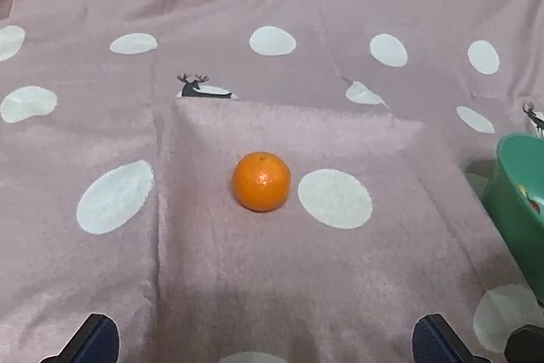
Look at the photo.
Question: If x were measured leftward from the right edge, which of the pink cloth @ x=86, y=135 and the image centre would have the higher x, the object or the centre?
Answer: the object

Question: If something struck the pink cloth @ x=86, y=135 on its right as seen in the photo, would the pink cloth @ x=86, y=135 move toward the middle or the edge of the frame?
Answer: the edge

